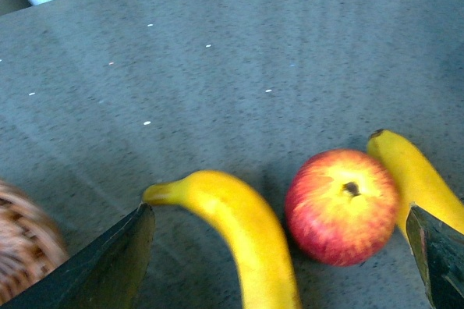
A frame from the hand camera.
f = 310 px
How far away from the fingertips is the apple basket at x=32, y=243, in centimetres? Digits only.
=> 13.0
